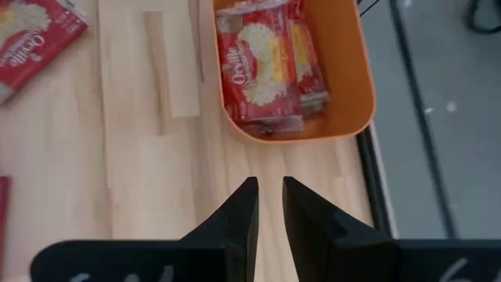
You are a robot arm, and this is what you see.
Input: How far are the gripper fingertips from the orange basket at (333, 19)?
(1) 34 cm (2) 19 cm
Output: (1) 34 cm
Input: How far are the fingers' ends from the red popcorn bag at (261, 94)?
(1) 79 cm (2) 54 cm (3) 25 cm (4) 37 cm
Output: (3) 25 cm
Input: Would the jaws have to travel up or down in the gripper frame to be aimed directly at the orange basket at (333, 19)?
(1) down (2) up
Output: (2) up
